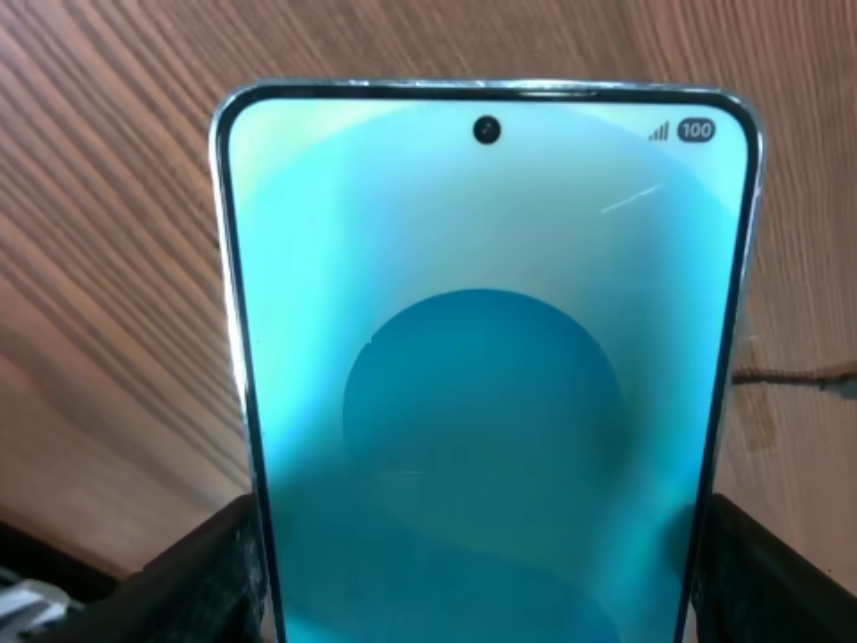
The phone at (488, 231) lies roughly 5 cm from the fingertips.
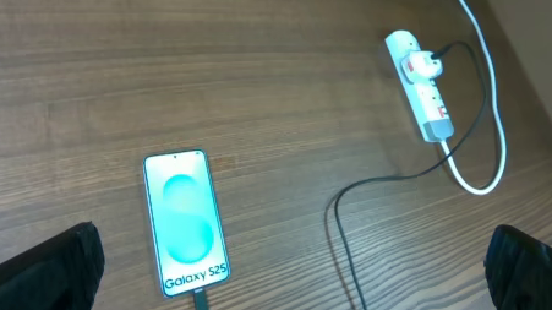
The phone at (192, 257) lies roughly 36 cm from the fingertips.
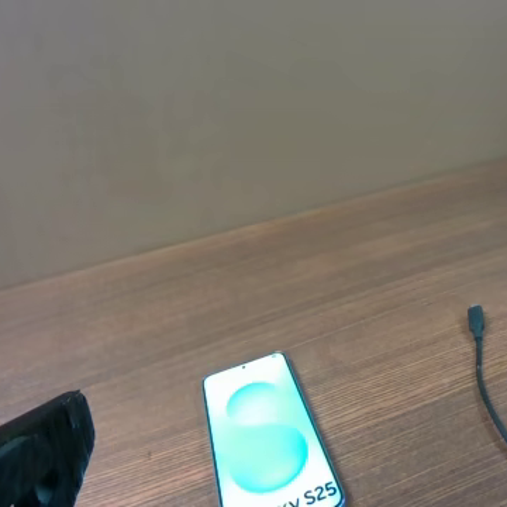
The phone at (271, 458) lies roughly 22 cm from the fingertips.
